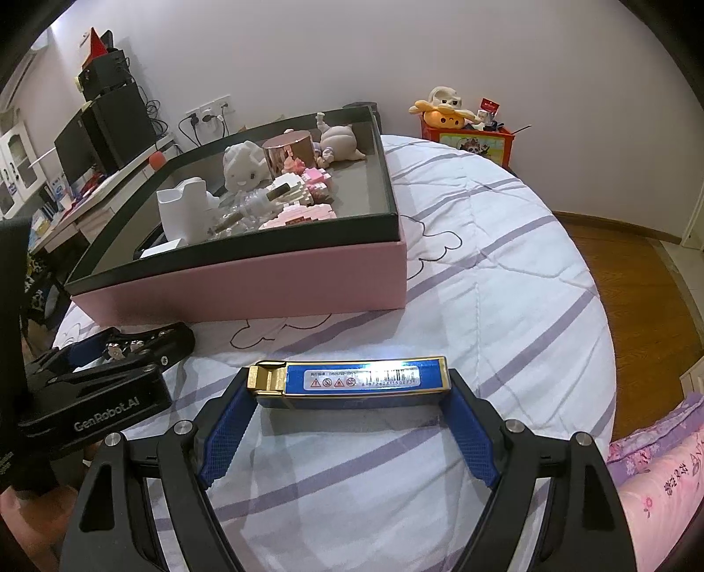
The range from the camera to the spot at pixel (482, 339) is 12.3cm.
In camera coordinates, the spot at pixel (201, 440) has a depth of 6.6cm.
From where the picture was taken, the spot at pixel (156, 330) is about 14.2cm away.
